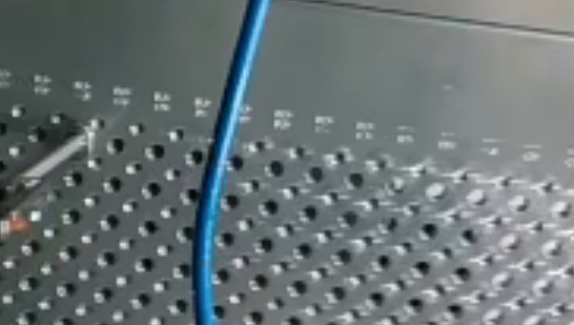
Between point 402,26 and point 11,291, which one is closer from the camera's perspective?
point 402,26

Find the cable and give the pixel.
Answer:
[225,140]

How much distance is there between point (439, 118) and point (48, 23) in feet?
0.633

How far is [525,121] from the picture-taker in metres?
0.462

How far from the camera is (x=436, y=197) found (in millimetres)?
472

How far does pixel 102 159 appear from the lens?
473 mm

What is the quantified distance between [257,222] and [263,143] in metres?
0.040

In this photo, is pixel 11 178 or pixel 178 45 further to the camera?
pixel 178 45

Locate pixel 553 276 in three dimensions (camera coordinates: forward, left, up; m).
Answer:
(0.477, -0.132, -0.057)

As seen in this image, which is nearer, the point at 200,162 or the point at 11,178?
the point at 11,178

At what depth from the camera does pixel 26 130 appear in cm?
47.1

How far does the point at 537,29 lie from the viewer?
1.490 ft

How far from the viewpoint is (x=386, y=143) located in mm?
466

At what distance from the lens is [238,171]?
472 mm

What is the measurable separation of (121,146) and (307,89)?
0.098 meters

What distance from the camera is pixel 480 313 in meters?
0.482

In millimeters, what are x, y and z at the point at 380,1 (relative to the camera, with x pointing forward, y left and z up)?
(453, -43, 74)

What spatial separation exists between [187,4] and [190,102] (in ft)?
0.150
